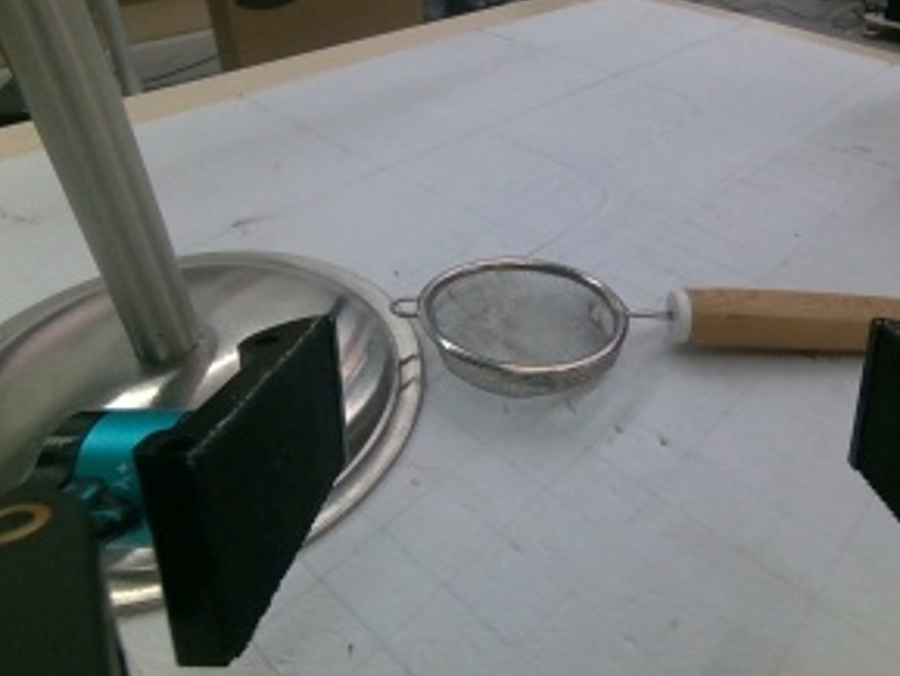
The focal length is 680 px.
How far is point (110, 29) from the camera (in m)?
1.641
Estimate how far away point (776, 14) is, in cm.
302.0
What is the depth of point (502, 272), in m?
0.272
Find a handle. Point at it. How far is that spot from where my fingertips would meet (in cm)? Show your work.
Where the fingertips would meet: pixel (590, 365), depth ≈ 11.4 cm
Handle: pixel (755, 319), depth ≈ 23.2 cm
Forward = object depth - fingertip depth = 23.2 - 11.4 = 11.8 cm
Right of the fingertips ≈ 6.6 cm
Down from the fingertips ≈ -0.8 cm
Distance = √(forward² + right² + down²) = √(11.8² + 6.6² + (-0.8)²) = 13.5 cm
